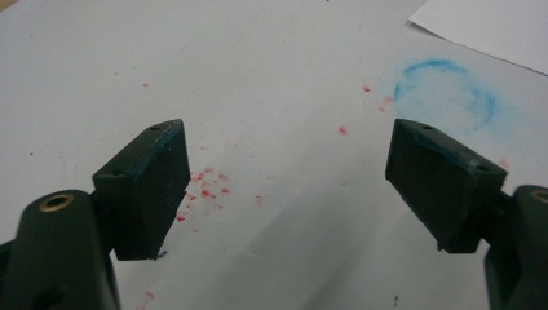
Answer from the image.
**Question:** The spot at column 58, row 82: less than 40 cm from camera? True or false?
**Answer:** True.

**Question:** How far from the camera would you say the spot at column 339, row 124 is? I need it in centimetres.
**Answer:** 14.7 cm or so.

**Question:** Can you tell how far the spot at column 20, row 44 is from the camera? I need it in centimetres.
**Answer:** 25.3 cm.

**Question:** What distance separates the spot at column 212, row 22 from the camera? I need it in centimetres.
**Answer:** Approximately 20.9 cm.

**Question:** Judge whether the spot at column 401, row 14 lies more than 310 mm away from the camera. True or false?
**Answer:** False.

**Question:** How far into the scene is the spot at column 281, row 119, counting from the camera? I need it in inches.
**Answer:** The depth is 6.2 in.

